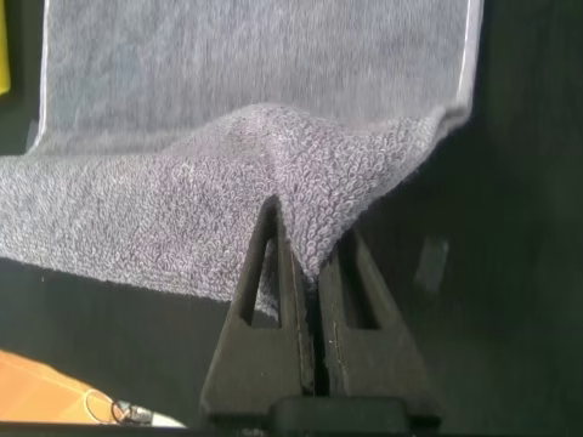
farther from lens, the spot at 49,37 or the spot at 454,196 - The spot at 49,37.
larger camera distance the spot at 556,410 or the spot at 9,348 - The spot at 9,348.
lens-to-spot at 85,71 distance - 0.300 m.
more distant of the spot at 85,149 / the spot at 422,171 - The spot at 85,149.
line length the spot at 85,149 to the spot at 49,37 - 0.095 m.
